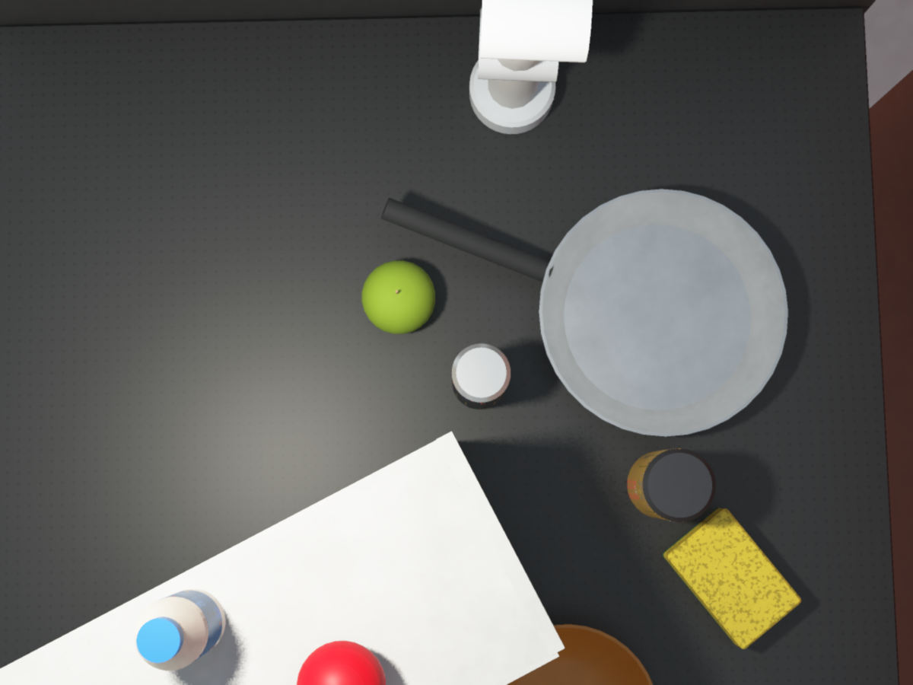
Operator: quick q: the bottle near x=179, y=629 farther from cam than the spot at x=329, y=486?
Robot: no
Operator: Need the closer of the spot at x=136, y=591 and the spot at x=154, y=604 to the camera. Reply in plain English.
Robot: Of the spot at x=136, y=591 and the spot at x=154, y=604, the shallower in depth is the spot at x=154, y=604.
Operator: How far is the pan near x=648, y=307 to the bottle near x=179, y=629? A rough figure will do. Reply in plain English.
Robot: Straight-line distance, the pan near x=648, y=307 to the bottle near x=179, y=629: 0.6 meters.
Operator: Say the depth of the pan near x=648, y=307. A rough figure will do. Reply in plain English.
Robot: The pan near x=648, y=307 has a depth from the camera of 1.4 meters.
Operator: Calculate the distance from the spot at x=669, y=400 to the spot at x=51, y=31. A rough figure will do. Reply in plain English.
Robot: From the spot at x=669, y=400 to the spot at x=51, y=31 it is 0.7 meters.
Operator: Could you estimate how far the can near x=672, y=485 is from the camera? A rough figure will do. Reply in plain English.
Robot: Seen from the camera, the can near x=672, y=485 lies at a depth of 1.2 meters.
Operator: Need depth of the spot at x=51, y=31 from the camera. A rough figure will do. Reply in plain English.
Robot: Measured from the camera, the spot at x=51, y=31 is 1.4 meters away.
